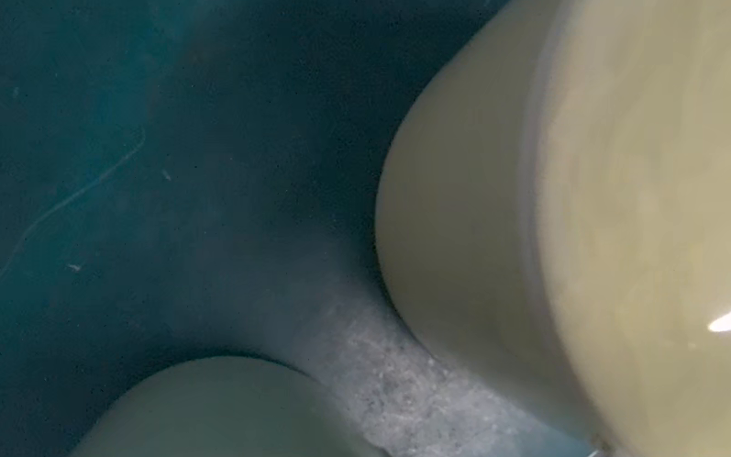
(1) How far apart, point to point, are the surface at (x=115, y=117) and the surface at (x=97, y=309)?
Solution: 0.041 m
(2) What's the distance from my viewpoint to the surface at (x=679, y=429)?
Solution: 0.067 m
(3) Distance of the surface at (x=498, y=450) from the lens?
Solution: 0.156 m
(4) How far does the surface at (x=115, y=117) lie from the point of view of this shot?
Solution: 0.137 m
